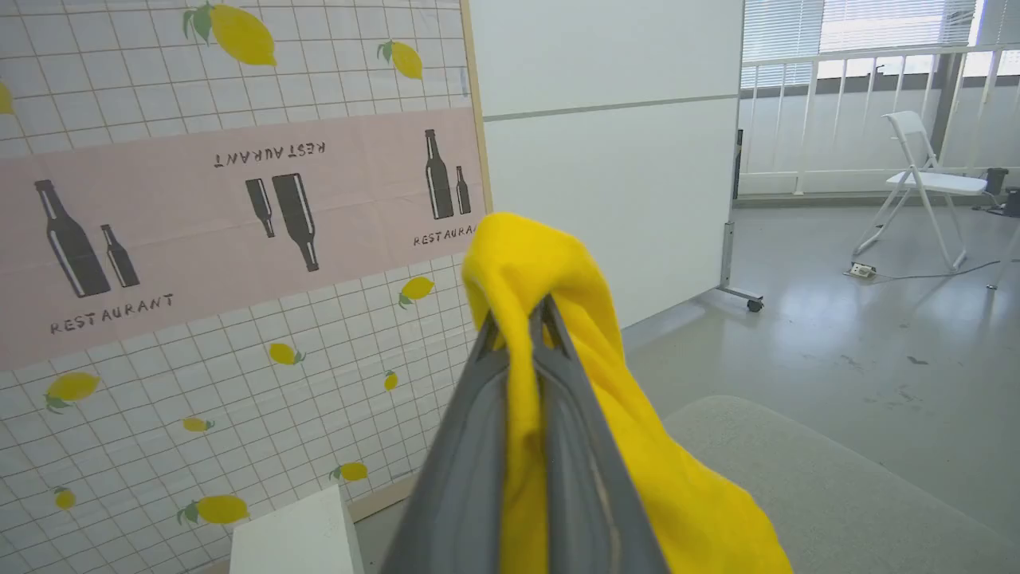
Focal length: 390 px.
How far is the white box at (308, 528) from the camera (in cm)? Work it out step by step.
True size ≈ 26.2 cm
Opposite edges: (233, 528), (355, 528)
Size in the image = 355 − 233 = 122 px
Depth = focal length × true size / size in the image = 390 × 26.2 / 122 = 83.8 cm
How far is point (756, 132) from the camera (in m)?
3.241
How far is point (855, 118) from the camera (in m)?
2.918
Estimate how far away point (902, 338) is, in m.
1.413
